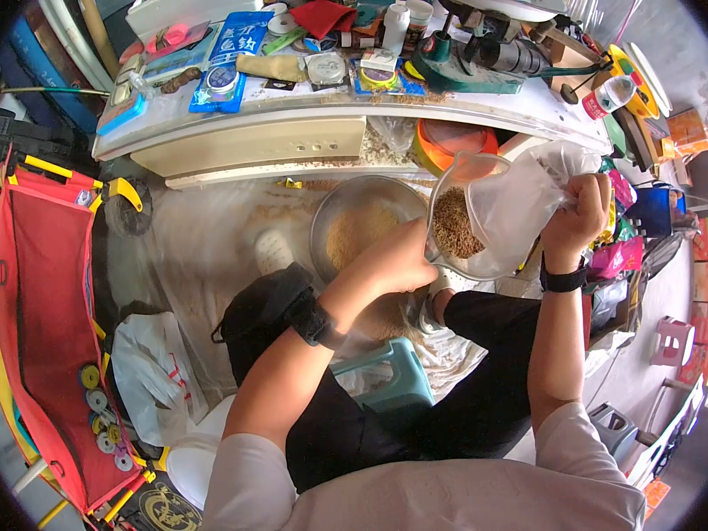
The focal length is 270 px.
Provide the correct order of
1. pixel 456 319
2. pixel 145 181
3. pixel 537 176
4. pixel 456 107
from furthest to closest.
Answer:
pixel 145 181 → pixel 456 319 → pixel 456 107 → pixel 537 176

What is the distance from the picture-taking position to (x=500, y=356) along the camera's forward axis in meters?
0.405

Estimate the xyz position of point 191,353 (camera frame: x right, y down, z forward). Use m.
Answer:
(-0.537, 0.293, 0.747)

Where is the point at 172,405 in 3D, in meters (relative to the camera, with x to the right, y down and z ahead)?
(-0.546, 0.425, 0.599)

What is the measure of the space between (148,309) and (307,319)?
2.793 feet

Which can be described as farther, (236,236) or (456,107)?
(236,236)

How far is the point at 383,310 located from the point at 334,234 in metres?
0.264

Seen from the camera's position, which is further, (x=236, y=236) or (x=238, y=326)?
(x=236, y=236)

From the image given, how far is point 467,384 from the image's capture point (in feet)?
1.382

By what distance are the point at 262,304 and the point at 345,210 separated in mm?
517

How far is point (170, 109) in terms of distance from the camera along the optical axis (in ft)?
1.155

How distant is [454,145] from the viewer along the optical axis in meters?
0.622

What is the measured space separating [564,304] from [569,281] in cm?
2.8

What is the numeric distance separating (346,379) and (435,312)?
35.5 centimetres

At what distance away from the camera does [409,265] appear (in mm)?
274

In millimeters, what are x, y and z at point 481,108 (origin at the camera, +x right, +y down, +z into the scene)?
(235, -287, 397)

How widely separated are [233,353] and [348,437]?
22.5 cm

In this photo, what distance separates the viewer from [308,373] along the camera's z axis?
0.262 meters

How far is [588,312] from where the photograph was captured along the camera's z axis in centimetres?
65.6

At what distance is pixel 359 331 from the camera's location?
0.790m

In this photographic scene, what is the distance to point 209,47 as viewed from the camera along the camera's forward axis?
0.350m

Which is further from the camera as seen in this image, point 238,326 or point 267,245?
point 267,245

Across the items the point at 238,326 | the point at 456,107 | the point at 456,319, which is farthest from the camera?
the point at 456,319
